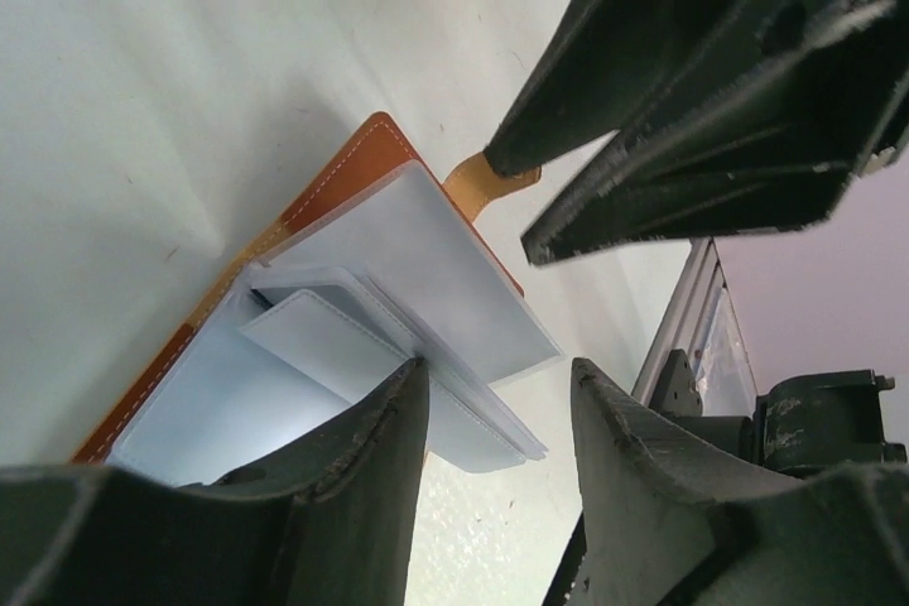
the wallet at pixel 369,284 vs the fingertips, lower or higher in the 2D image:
Higher.
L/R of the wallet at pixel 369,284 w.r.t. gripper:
Left.
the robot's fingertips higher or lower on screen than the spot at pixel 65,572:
Higher.
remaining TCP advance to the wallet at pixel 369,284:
0.009 meters.
